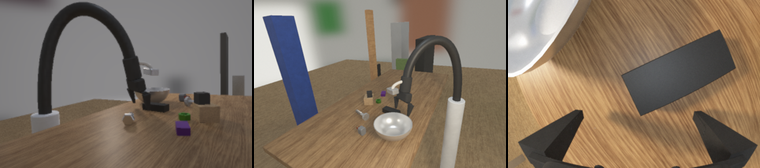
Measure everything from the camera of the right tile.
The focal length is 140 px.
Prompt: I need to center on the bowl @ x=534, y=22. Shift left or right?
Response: left

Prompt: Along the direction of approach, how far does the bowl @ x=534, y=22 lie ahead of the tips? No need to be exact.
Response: 0.05 m

